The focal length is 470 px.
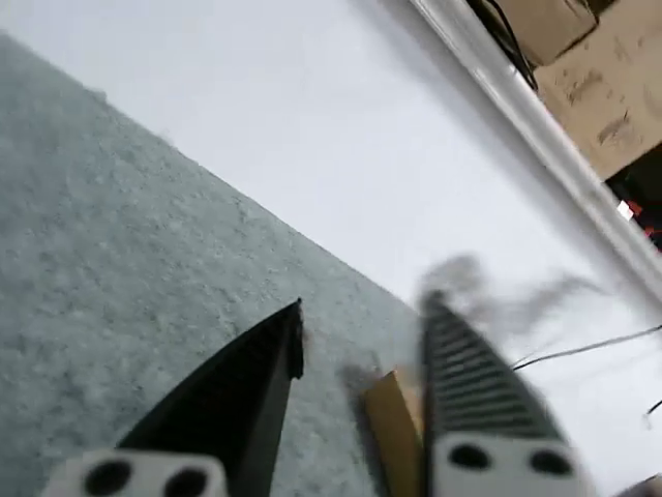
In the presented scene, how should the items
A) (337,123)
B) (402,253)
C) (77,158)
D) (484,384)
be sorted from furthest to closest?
1. (402,253)
2. (337,123)
3. (77,158)
4. (484,384)

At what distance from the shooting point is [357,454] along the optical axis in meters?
0.328

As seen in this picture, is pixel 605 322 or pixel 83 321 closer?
pixel 83 321

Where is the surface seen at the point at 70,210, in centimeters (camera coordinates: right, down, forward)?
(-15.2, -2.3, 27.4)

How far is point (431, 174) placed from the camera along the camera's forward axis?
492mm

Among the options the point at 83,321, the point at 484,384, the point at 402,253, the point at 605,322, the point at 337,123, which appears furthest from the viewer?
the point at 605,322

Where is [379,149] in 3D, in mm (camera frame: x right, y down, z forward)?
(49, -100, 465)

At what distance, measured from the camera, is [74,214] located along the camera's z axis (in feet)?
0.900

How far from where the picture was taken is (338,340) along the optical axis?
0.410m

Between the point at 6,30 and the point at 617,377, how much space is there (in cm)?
92.1

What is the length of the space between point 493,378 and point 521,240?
51.3 cm

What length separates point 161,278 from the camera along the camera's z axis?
295mm

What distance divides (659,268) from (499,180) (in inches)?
10.71

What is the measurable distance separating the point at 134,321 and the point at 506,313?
525 mm

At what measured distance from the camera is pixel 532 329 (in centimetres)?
67.6

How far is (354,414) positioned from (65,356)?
0.694 feet

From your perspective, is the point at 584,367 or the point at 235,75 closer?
the point at 235,75

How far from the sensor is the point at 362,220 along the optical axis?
0.514 metres

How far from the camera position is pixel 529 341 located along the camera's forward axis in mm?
690

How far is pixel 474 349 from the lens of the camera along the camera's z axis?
107 millimetres

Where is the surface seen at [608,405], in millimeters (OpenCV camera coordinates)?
(497, 276, 835)

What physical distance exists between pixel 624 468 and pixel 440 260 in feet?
2.691

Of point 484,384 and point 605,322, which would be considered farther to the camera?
point 605,322
